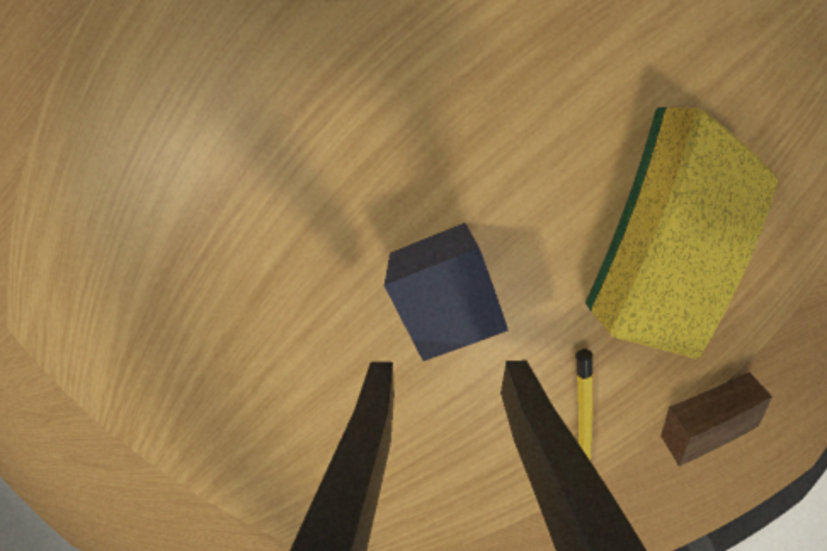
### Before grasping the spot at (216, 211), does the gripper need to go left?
Yes

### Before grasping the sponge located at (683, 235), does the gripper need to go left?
No

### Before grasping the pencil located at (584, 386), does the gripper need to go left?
No

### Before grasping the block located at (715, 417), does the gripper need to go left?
No

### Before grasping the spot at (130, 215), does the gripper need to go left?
Yes

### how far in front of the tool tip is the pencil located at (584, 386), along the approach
3.8 centimetres

